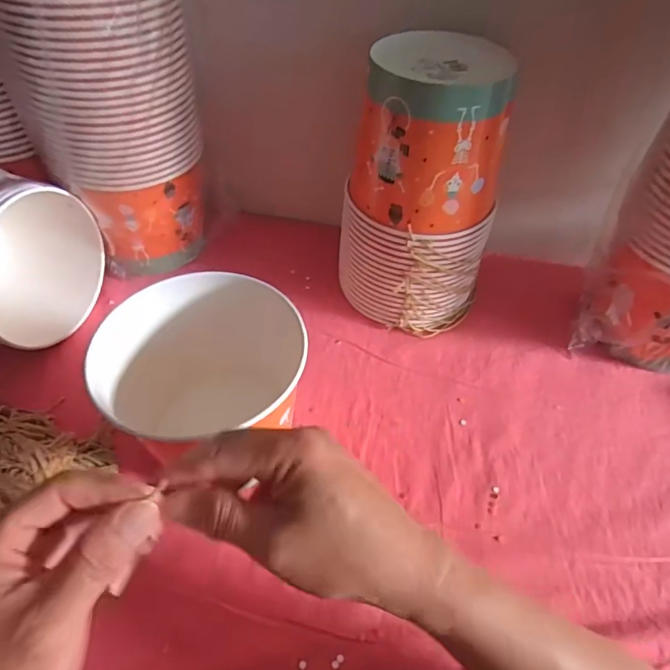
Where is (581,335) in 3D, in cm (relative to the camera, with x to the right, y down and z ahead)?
(27.5, 0.0, 54.0)

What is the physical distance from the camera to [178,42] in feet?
1.519

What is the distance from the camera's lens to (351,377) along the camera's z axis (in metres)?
0.523

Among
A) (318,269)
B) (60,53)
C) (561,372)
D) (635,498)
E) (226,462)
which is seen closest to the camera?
(226,462)

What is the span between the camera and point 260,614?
378 mm

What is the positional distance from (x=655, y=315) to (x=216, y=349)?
445mm

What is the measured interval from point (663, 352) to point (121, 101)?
596mm

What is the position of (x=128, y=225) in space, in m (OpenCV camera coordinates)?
(-0.233, -0.124, 0.547)

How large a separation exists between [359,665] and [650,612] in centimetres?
23.4

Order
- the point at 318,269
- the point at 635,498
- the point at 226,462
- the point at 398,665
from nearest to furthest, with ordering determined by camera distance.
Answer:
the point at 226,462 < the point at 398,665 < the point at 635,498 < the point at 318,269

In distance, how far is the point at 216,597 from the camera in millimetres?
384

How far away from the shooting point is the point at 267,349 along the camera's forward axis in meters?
0.537

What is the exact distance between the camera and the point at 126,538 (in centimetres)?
23.3

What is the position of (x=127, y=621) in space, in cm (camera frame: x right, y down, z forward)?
(-15.7, 21.7, 36.7)

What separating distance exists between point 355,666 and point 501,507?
179 millimetres

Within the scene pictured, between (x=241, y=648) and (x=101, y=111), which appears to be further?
(x=101, y=111)

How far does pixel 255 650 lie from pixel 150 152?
46.3cm

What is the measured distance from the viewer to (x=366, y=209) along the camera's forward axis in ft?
1.610

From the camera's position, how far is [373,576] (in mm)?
238

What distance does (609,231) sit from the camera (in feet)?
1.675

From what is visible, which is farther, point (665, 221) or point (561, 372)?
point (561, 372)

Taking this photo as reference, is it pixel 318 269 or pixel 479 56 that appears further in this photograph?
pixel 318 269

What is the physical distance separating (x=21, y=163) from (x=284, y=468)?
20.72 inches
